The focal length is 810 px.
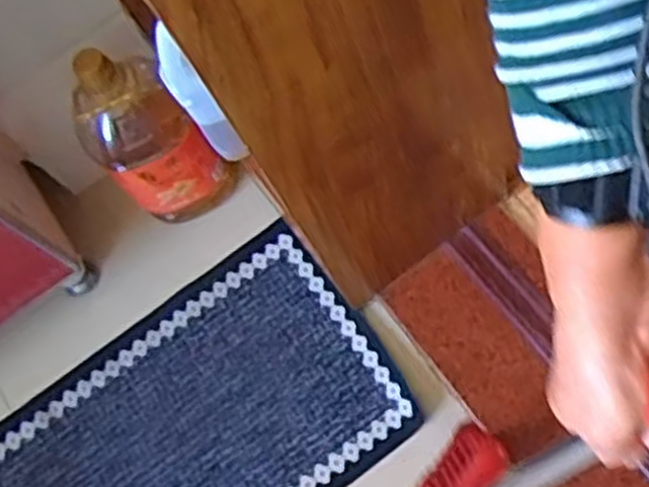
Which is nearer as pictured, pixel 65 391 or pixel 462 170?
pixel 462 170

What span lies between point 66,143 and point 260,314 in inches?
15.42

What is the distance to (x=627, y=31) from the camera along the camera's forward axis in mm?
319

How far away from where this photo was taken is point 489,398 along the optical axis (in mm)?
1090

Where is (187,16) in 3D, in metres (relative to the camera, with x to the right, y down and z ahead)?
(-0.094, -0.158, 0.581)

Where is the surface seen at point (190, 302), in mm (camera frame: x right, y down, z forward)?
(-199, 89, 1252)

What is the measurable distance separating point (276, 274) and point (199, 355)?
0.163 metres

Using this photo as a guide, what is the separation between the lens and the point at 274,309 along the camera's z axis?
122.1cm

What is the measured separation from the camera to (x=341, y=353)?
117.1 cm

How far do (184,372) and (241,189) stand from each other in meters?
0.306

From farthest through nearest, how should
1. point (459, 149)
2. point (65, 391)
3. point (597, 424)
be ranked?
1. point (65, 391)
2. point (459, 149)
3. point (597, 424)

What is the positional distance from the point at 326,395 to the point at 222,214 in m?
0.365

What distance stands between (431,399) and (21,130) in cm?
69.6

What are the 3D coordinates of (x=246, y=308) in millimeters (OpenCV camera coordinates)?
(-115, 97, 1236)

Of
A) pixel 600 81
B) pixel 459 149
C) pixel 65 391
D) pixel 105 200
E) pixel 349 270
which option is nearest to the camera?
pixel 600 81

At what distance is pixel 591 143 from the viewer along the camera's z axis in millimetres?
334

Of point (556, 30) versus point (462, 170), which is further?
point (462, 170)

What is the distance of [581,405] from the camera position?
15.41 inches

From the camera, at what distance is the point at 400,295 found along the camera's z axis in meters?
1.172

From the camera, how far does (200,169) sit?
48.20 inches

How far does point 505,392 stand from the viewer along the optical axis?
3.543 ft

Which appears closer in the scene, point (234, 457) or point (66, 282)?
point (234, 457)

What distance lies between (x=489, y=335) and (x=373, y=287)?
184 millimetres
